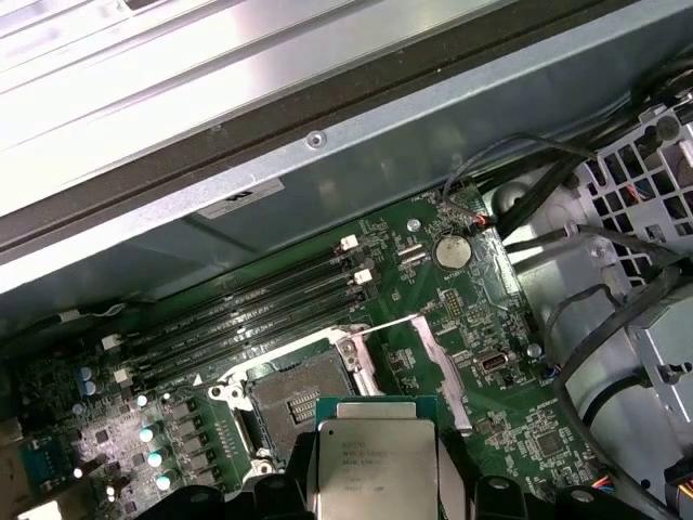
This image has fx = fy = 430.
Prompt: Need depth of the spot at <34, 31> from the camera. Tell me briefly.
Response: Close to 301 mm.

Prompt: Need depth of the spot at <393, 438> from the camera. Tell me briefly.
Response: Close to 153 mm.

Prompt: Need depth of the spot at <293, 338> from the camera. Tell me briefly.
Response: Close to 253 mm.

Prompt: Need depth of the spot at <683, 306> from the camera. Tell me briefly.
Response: Close to 167 mm.

